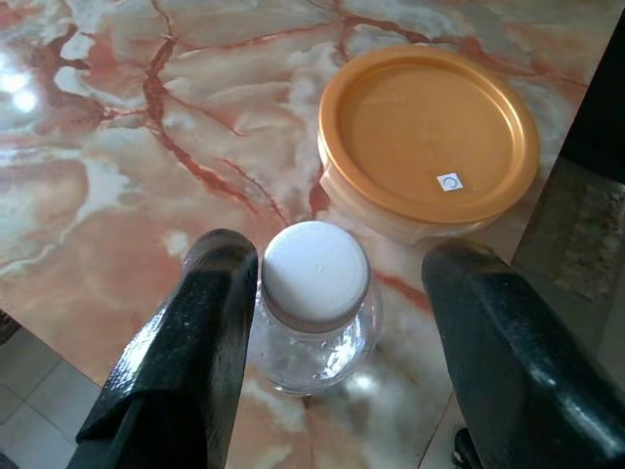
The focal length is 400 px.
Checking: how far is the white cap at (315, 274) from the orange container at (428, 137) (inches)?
Best guess: 6.3in.

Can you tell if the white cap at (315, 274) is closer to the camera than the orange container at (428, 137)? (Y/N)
Y

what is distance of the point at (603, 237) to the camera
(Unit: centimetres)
The depth is 110.2cm.

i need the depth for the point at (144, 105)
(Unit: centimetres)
Around 28.5cm.

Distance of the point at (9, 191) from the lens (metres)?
I'd estimate 0.250m.

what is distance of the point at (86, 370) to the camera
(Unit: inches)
It's 8.2in away.

